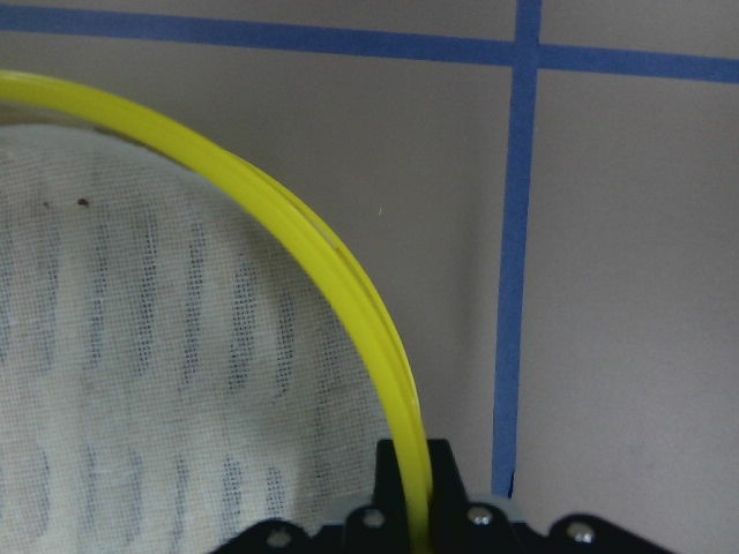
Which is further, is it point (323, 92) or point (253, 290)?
point (323, 92)

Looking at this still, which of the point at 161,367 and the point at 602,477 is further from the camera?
the point at 602,477

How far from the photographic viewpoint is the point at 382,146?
0.21m

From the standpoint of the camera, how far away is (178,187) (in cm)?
15.3

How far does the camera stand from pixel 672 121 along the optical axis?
0.22 metres

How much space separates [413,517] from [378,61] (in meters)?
0.16

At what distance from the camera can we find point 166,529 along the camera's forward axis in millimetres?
167

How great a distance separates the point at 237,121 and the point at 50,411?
0.396 feet

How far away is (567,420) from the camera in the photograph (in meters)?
0.22

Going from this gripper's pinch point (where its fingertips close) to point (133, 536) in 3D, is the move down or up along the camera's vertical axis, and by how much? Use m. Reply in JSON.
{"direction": "down", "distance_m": 0.023}

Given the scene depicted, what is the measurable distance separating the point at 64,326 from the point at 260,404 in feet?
0.21

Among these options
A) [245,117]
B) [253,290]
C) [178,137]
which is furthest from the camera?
[245,117]

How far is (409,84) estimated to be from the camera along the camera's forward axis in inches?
8.30

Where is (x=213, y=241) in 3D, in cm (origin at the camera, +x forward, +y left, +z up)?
(15.7, 4.8, 0.9)

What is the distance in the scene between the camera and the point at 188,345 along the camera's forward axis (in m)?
0.16

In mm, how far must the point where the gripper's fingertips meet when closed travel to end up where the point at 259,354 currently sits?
59

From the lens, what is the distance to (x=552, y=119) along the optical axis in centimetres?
21.4

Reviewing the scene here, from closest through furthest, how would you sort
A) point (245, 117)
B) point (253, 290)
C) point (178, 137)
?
1. point (178, 137)
2. point (253, 290)
3. point (245, 117)

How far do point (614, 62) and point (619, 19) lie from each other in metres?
0.02

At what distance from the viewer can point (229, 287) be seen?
16.0cm

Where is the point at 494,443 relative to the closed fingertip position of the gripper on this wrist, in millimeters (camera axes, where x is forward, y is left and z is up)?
(59, -38, -10)

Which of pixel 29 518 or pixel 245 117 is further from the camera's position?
pixel 245 117

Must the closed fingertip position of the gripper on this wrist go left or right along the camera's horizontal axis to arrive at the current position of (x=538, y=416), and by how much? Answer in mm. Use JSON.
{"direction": "right", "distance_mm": 56}

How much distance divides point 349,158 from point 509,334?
9.6 cm

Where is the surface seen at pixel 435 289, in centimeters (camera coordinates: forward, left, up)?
(21.5, -2.4, -0.6)

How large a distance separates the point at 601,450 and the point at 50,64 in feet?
0.88

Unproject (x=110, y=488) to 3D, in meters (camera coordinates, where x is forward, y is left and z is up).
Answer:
(0.167, 0.084, -0.068)
